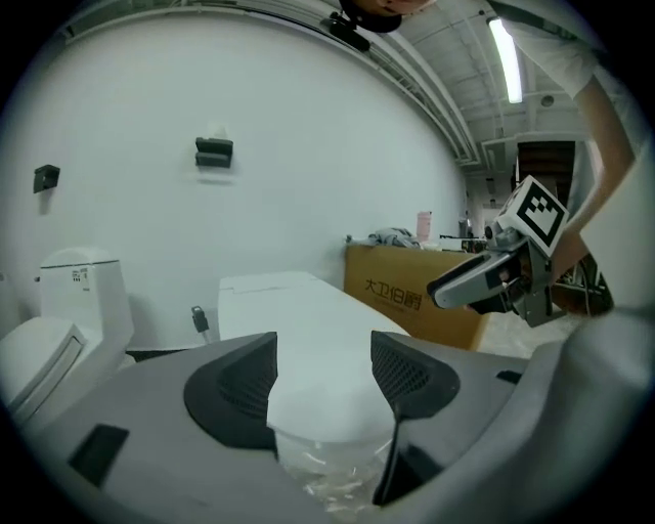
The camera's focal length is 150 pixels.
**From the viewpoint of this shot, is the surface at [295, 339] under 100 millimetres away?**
No

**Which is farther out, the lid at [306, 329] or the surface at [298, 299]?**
The surface at [298, 299]

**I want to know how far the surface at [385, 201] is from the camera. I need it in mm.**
Around 1208 millimetres

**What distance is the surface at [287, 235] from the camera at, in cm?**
Around 83 centimetres

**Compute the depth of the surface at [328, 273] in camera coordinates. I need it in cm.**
Around 100 centimetres

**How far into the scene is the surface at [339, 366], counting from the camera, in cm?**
Around 22 centimetres

